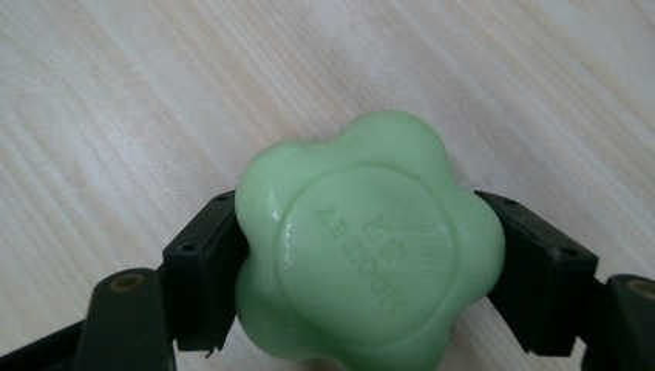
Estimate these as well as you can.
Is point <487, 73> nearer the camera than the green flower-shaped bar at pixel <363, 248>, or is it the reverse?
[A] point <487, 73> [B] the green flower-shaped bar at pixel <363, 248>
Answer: [B]
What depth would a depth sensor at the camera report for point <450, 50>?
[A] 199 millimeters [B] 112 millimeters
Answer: [B]
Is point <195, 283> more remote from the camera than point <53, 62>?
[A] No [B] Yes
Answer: [A]
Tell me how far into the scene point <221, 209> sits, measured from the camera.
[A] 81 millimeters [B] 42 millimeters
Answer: [A]
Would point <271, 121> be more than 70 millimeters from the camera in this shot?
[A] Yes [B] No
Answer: [A]
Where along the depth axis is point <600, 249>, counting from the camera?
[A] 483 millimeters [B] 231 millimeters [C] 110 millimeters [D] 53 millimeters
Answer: [C]
